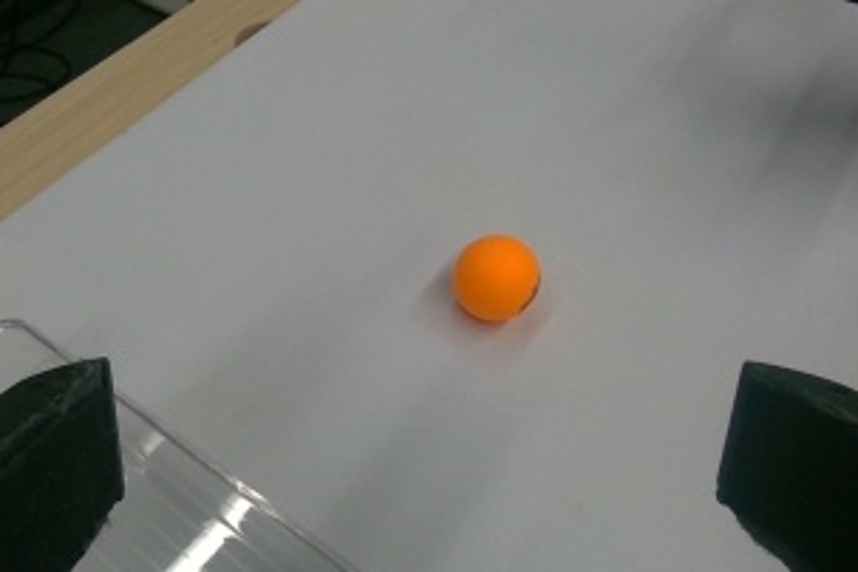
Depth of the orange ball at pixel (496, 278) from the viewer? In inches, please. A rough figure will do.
~11 inches

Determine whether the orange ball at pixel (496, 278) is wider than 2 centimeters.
yes

